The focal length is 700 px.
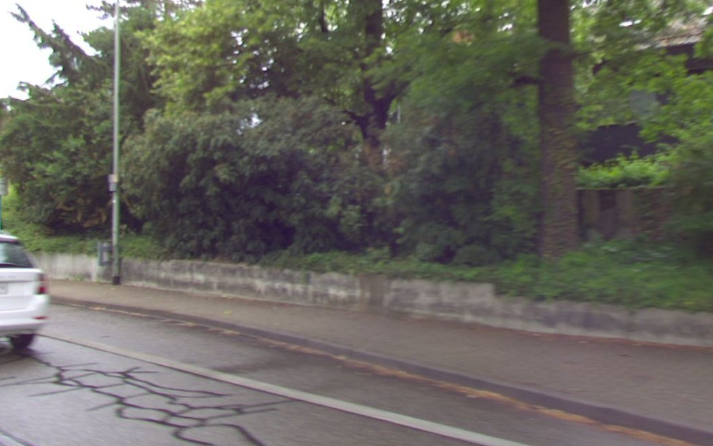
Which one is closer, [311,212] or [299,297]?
[299,297]

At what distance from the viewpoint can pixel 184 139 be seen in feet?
46.6

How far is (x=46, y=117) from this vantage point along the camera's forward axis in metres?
18.5

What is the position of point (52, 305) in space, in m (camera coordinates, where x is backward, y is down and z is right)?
(-7.13, 0.80, -3.03)

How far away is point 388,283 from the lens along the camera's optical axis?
11229 millimetres

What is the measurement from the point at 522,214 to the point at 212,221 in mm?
7164

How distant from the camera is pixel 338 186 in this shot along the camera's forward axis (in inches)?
528

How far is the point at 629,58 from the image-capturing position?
37.8ft

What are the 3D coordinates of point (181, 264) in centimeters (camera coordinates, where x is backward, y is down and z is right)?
(-1584, 89, -389)

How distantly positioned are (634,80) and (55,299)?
36.4 ft

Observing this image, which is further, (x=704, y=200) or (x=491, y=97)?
(x=491, y=97)

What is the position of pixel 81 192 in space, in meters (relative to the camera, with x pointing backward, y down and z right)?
(-18.99, -0.81, -7.35)

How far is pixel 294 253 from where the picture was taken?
13485 millimetres

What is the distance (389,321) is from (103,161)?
11.3 metres

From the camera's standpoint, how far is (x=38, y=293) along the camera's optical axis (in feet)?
23.0

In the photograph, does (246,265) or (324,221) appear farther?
(246,265)

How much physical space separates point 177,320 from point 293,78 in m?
7.06

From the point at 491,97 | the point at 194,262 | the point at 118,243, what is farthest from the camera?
the point at 118,243

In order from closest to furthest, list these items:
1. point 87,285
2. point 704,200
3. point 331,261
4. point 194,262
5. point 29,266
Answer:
1. point 29,266
2. point 87,285
3. point 704,200
4. point 331,261
5. point 194,262

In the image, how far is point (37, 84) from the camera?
2092 cm

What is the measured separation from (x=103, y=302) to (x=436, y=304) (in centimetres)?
504

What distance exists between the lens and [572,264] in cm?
1005

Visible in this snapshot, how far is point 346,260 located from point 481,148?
3147 millimetres
